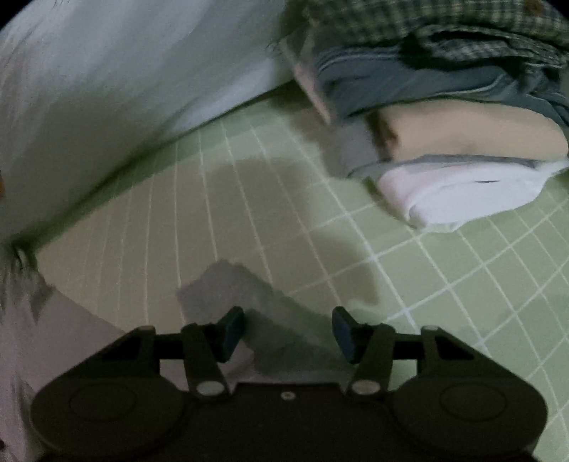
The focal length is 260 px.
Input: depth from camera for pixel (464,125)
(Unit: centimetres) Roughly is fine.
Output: 13
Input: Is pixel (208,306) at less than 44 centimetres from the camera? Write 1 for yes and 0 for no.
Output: 1
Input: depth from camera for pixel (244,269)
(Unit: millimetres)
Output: 204
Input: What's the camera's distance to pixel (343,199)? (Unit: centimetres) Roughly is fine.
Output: 22
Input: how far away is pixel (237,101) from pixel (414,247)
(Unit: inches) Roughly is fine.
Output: 13
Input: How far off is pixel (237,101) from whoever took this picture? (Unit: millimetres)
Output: 346
